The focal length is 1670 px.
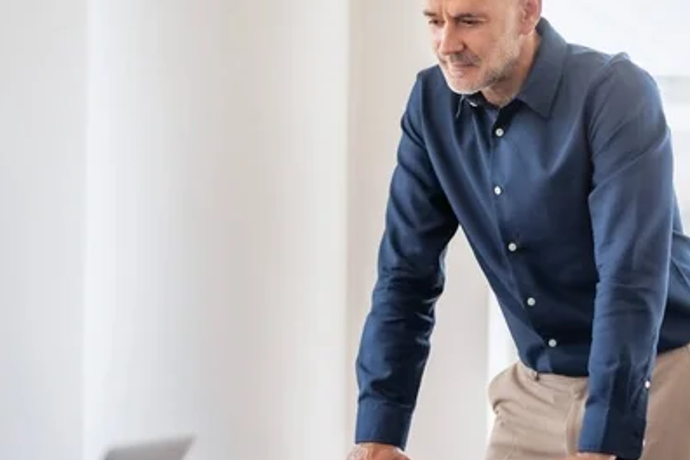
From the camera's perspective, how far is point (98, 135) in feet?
12.4

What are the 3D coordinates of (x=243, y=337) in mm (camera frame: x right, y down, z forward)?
(-227, 239, 3716)

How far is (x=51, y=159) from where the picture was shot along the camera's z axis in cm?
374

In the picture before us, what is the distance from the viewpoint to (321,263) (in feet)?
12.3

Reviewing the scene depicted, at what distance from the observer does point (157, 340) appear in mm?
3733

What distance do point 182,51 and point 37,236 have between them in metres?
0.52

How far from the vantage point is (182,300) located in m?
3.72

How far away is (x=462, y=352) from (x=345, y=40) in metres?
0.77

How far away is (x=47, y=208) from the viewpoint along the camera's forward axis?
12.3ft

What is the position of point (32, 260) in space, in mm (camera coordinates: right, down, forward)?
(-692, 67, 3703)

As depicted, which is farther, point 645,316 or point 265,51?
point 265,51

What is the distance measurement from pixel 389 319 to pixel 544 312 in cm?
27

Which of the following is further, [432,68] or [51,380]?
[51,380]

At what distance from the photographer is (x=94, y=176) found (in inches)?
149

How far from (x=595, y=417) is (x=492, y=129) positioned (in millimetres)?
586

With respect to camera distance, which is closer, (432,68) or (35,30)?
(432,68)

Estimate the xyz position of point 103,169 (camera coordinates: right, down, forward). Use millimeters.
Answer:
(-544, -135, 3768)

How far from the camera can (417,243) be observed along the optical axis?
9.69 feet

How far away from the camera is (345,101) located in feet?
12.4

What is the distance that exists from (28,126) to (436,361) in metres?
1.07

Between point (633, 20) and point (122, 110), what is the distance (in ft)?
3.84
